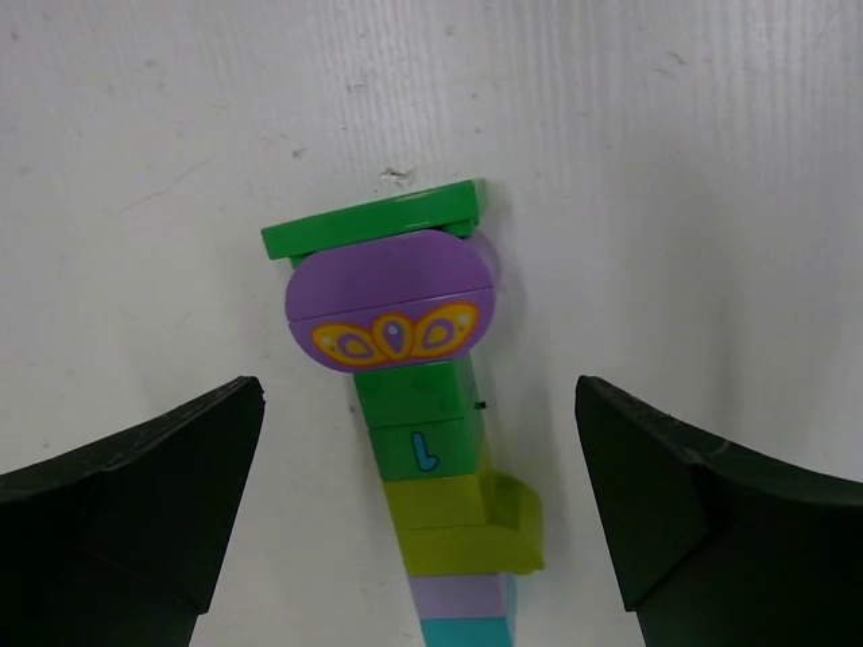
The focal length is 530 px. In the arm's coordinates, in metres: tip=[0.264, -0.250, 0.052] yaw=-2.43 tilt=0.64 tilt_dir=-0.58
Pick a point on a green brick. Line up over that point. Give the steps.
Green brick: pixel (433, 391)
Going straight down, the gripper lands at: (421, 378)
Error right in the image ≈ 0.005 m
Error up in the image ≈ -0.004 m
Image right, in the arm's axes = (cos(yaw), sin(yaw)) = (cos(-2.43), sin(-2.43)) = (-0.757, -0.653)
Image up, in the arm's axes = (-sin(yaw), cos(yaw)) = (0.653, -0.757)
Move = error right * image right + error up * image up = 0.005 * (-0.757, -0.653) + (-0.004) * (0.653, -0.757) = (-0.006, 0.000) m
New position = tip + move = (0.264, -0.250) + (-0.006, 0.000) = (0.258, -0.250) m
Distance to move = sqrt((-0.006)^2 + 0.000^2) = 0.006 m
Lined up to begin with (within 0.02 m)? 0.006 < 0.02, so yes
